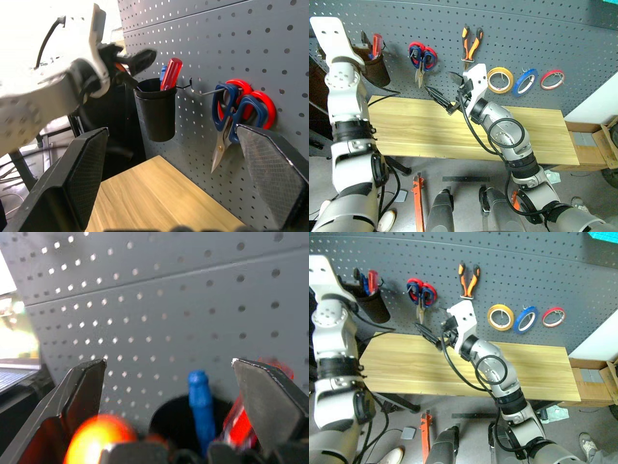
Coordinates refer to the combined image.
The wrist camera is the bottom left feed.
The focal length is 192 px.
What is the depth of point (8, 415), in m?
0.40
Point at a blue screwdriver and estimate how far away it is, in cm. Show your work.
Location: (201, 401)
Edge pixels: (193, 414), (213, 410)
Size in the image = √((213 - 193)² + (414 - 410)²) = 20 px
True size ≈ 1.8 cm
Depth = focal length × true size / size in the image = 192 × 1.8 / 20 = 17.3 cm
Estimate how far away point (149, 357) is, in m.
0.24
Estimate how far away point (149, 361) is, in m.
0.24
